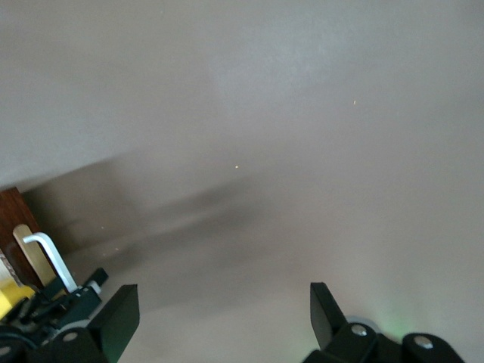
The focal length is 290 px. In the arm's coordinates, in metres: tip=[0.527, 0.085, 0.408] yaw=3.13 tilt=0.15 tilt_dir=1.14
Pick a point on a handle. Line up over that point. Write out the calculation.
Handle: at (55, 257)
Where the gripper would land: (249, 159)
Gap right in the picture: about -0.301 m
Gap up in the picture: about -0.126 m
Picture right, in the arm's axes = (cos(yaw), sin(yaw)) = (cos(3.13), sin(3.13)) = (-1.000, 0.012)
Picture up, in the arm's axes = (-sin(yaw), cos(yaw)) = (-0.012, -1.000)
Move = gap right * picture right + gap up * picture up = -0.301 * (-1.000, 0.012) + (-0.126) * (-0.012, -1.000) = (0.303, 0.122) m
Target = tip + move = (0.527, 0.085) + (0.303, 0.122) = (0.830, 0.207) m
Length of the move = sqrt(0.303^2 + 0.122^2) = 0.327 m
Lined up already (within 0.02 m)? 0.327 >= 0.02, so no
